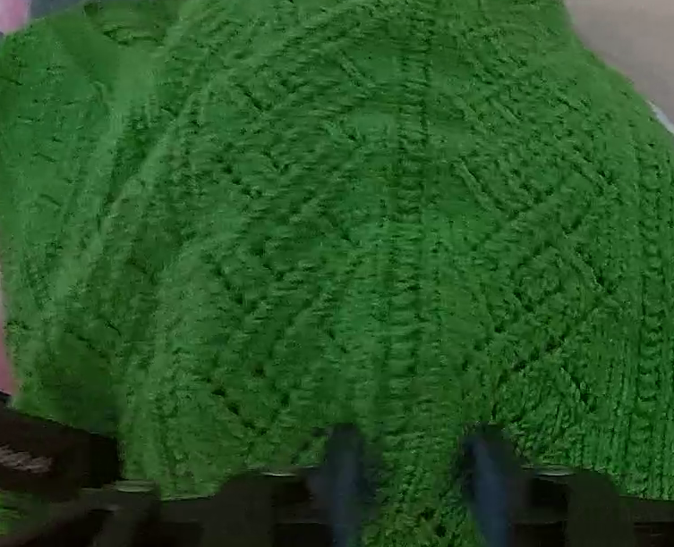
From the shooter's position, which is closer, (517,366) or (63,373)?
(517,366)

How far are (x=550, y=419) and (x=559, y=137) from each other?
82mm

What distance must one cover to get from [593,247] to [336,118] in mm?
81

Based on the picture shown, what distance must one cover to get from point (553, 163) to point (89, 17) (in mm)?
311

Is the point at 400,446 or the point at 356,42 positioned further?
the point at 356,42

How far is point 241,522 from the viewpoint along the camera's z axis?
0.082m

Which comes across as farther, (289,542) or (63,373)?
(63,373)

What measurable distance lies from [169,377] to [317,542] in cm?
8.9

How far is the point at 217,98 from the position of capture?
20.3 cm

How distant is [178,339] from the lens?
0.172 metres

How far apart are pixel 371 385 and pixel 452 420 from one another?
1.9cm

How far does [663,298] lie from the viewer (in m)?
0.149

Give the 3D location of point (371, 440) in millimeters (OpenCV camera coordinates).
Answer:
(7, 36, 141)

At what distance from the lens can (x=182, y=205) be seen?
19.2cm

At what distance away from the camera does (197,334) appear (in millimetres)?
166

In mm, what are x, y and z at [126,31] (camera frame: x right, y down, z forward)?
(-119, -134, 341)

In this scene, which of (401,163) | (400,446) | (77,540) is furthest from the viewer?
(401,163)

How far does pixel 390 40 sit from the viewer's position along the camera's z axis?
20.9 centimetres

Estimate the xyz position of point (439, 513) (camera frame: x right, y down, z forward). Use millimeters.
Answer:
(21, 51, 134)

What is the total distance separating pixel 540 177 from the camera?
0.170 metres

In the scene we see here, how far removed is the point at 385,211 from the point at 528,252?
0.038 meters

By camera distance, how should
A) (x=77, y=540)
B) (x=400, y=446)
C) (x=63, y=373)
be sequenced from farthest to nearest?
(x=63, y=373) → (x=400, y=446) → (x=77, y=540)

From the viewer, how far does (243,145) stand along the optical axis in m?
0.191
